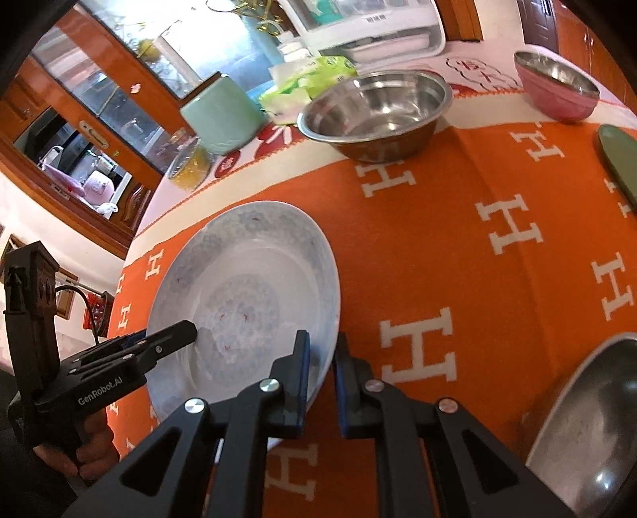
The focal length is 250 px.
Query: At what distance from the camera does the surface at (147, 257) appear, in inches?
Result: Approximately 13.6 in.
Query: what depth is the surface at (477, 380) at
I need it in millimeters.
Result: The surface at (477, 380) sits about 108 mm away.
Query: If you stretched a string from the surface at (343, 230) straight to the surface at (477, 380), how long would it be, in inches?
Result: I'd say 5.7 in.
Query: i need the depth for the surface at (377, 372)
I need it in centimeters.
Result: Depth: 13.6 cm.
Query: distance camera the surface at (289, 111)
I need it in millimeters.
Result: The camera is 287 mm from the surface at (289, 111).
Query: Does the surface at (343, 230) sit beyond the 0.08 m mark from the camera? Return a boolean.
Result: True
